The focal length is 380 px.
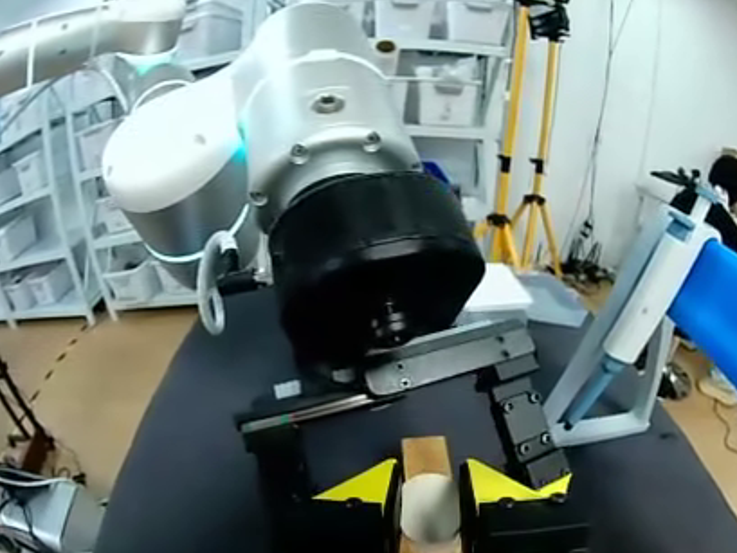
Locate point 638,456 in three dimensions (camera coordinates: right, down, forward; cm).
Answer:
(29.7, 19.6, 30.9)

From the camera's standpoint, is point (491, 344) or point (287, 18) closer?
point (491, 344)

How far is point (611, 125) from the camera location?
2.026m

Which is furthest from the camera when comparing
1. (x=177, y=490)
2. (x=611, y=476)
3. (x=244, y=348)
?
(x=244, y=348)

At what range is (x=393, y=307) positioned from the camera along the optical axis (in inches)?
4.54

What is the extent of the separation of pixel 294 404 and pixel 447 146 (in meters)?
2.255

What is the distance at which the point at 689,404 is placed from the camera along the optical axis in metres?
1.225

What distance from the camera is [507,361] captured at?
0.152 metres

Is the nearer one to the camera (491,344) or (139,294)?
(491,344)

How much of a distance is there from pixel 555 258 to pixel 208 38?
2.229 metres

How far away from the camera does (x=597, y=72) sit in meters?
1.866

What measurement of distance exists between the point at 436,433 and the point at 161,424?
34.4 cm

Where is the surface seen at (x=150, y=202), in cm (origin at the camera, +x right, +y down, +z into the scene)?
(-14.1, -5.1, 21.3)

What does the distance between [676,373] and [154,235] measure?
80.43 inches

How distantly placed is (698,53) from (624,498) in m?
3.226

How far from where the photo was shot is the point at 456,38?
1460mm

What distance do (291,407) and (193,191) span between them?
15.5cm

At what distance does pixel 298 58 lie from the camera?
0.633 feet

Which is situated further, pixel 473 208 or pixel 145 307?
pixel 145 307

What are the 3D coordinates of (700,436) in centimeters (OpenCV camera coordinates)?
(139.5, 64.9, 104.6)

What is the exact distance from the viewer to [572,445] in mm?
343

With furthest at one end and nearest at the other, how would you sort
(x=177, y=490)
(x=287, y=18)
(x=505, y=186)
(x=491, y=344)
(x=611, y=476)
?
(x=505, y=186) → (x=177, y=490) → (x=611, y=476) → (x=287, y=18) → (x=491, y=344)

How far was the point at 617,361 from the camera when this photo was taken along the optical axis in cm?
23.2
